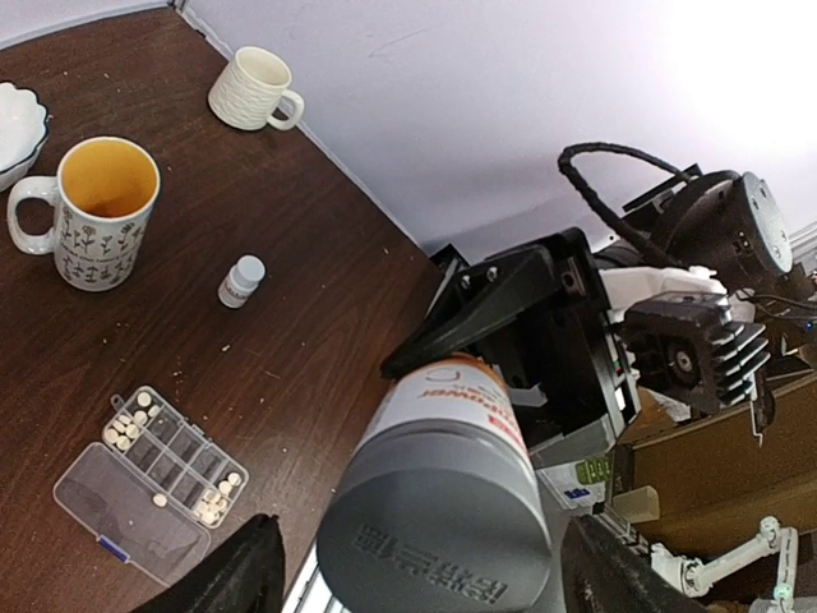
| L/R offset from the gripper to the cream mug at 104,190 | Left 29.0 centimetres |
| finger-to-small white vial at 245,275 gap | 35.5 centimetres |
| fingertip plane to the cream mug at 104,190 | 25.9 centimetres |
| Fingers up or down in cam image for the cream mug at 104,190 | Up |
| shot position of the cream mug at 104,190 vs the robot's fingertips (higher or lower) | Higher |
